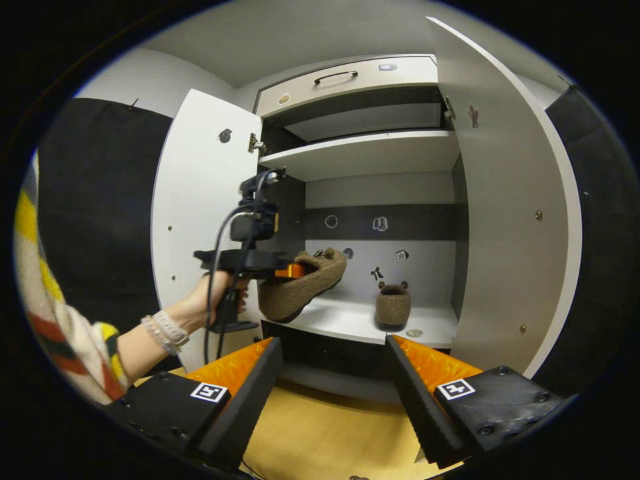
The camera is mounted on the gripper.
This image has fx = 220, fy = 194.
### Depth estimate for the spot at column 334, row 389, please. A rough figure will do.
0.38 meters

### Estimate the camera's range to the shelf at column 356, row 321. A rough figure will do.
0.47 meters

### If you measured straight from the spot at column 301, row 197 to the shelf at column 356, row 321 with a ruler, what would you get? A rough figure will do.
0.50 meters

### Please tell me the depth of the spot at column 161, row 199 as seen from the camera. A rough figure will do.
0.29 meters

